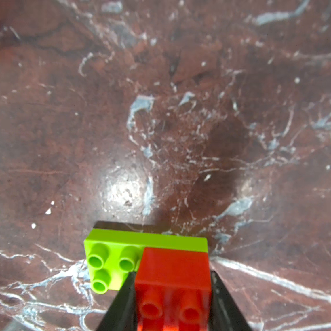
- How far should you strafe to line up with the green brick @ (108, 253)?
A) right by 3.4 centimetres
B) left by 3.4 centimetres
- B) left by 3.4 centimetres
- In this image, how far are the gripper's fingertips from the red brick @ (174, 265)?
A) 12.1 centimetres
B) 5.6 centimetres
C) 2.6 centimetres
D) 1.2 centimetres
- D) 1.2 centimetres
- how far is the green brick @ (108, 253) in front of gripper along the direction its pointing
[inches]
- 0.4 inches.
